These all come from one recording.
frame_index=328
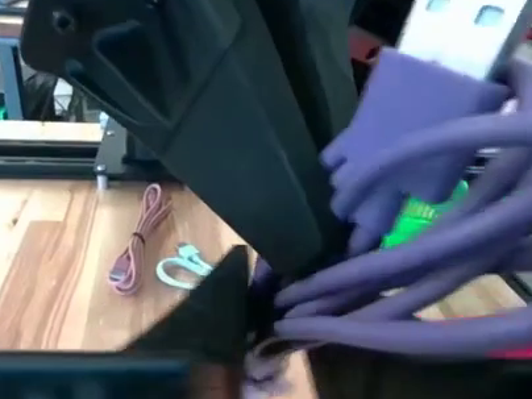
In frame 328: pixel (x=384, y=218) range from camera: 6.9 cm
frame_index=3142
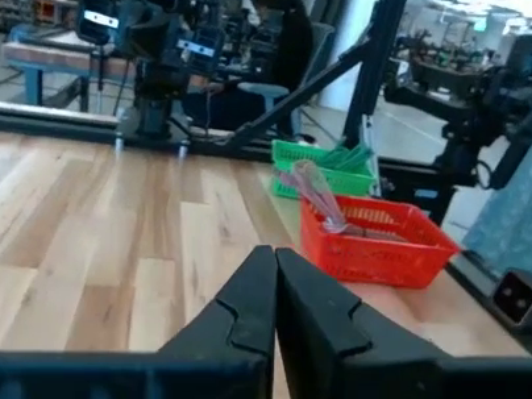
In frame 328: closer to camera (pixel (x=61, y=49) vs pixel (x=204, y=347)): Pixel (x=204, y=347)
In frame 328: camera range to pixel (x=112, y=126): 60.3 cm
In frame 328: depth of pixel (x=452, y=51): 6.3 cm
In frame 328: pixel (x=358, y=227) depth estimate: 7.2 cm
